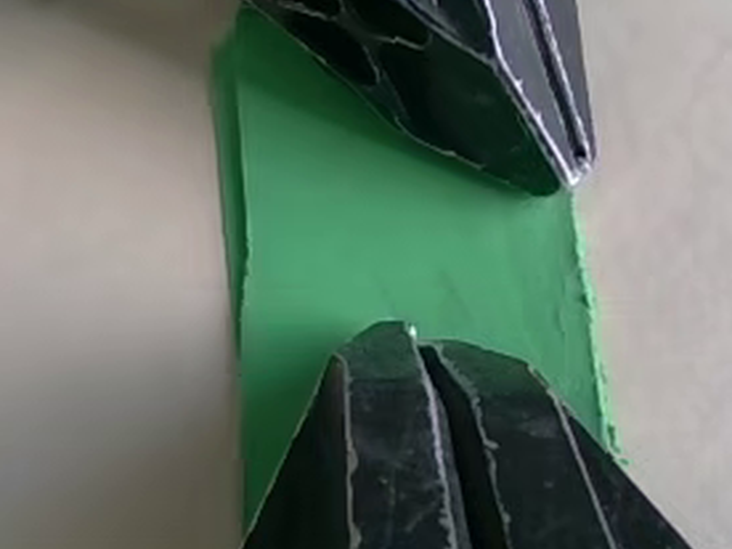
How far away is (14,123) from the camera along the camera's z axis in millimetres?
111

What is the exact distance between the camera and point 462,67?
10.3cm

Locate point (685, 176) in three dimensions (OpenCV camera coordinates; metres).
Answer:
(0.036, -0.011, 0.117)

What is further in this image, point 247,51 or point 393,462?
point 247,51

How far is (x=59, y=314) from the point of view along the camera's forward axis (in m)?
0.103

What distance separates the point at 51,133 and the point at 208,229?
20mm

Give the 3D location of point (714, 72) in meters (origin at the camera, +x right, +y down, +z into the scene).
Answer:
(0.041, -0.024, 0.123)

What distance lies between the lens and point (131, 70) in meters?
0.115

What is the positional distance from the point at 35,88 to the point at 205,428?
0.139ft

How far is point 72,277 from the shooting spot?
0.343 ft

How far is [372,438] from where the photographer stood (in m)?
0.072

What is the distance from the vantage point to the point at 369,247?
11.1 centimetres

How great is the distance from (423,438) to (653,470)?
41mm

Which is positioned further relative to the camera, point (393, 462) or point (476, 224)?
point (476, 224)

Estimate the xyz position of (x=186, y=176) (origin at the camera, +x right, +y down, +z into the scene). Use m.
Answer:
(-0.019, -0.011, 0.111)

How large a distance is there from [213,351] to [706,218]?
0.056 m

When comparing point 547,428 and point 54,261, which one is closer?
point 547,428

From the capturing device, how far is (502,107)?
105 millimetres

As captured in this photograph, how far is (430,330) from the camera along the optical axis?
0.353 feet
